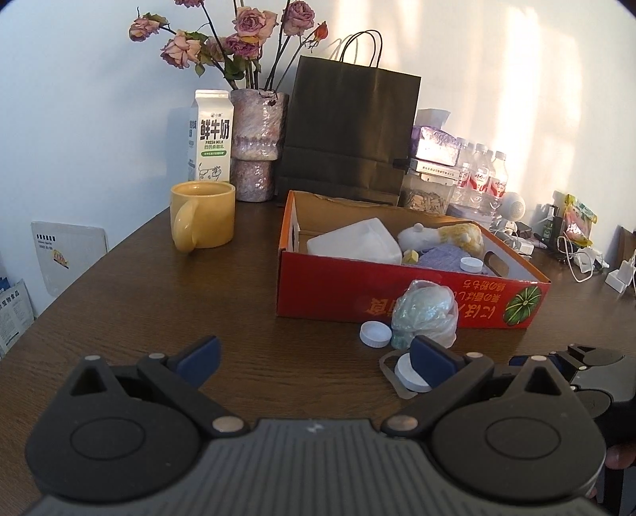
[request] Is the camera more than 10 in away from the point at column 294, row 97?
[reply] Yes.
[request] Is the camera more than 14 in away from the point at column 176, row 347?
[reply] No.
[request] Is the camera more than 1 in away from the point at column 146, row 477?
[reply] Yes.
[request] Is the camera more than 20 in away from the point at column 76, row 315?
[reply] No.
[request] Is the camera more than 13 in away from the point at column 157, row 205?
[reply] Yes.
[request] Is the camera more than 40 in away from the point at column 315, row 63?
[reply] No.
